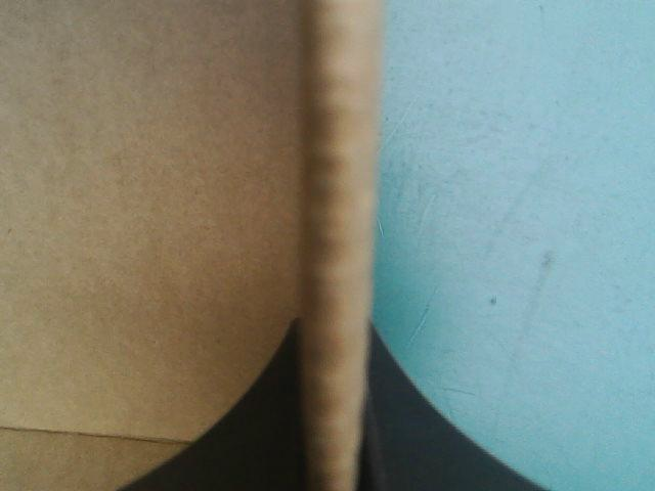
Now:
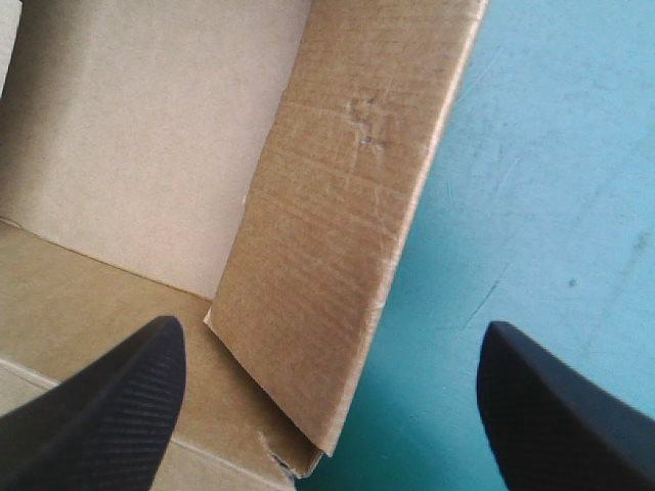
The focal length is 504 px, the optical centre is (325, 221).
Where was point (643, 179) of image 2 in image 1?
[542, 205]
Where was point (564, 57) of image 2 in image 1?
[463, 108]
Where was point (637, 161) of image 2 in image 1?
[534, 190]
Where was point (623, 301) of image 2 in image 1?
[539, 313]
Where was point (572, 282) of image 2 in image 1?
[493, 300]
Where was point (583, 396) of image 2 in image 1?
on the gripper
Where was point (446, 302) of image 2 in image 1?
[386, 327]
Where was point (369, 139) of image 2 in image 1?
moved
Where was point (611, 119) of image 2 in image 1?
[508, 156]
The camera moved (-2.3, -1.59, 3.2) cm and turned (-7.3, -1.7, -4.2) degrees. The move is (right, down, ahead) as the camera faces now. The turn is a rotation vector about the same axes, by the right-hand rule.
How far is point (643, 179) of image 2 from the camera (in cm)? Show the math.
Same point in image 1: (542, 205)
Lens distortion: small
Without the rotation = (542, 205) rotated by (7.3, 1.7, 4.2) degrees = (565, 156)
Disparity in x = 565 - 643 = -78 px
Pixels from centre = 565 - 325 = 240 px
Depth = (focal length · move right - pixels from centre · move ahead) / disparity = (504 · (-2.3) - 240 · 3.2) / (-78) = (-1159.2 - 768) / (-78) = -1927.2 / (-78) = 24.7 cm
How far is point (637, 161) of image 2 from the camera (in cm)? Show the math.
Same point in image 1: (534, 190)
Lens distortion: small
Without the rotation = (534, 190) rotated by (7.3, 1.7, 4.2) degrees = (559, 140)
Disparity in x = 559 - 637 = -78 px
Pixels from centre = 559 - 325 = 234 px
Depth = (focal length · move right - pixels from centre · move ahead) / disparity = (504 · (-2.3) - 234 · 3.2) / (-78) = (-1159.2 - 748.8) / (-78) = -1908 / (-78) = 24.5 cm
